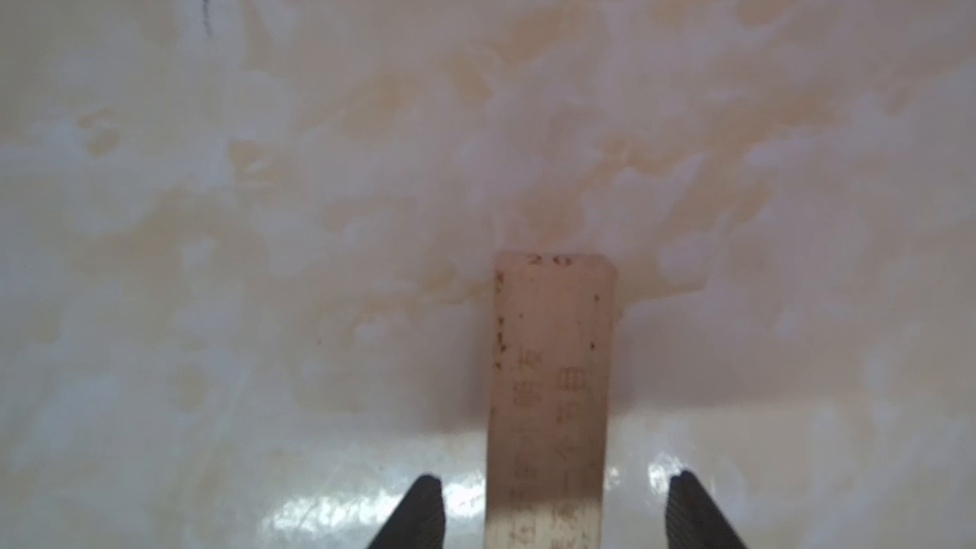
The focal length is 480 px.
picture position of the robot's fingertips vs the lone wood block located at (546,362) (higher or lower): Lower
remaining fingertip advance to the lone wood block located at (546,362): 12 mm
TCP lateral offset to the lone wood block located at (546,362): Left 1 mm
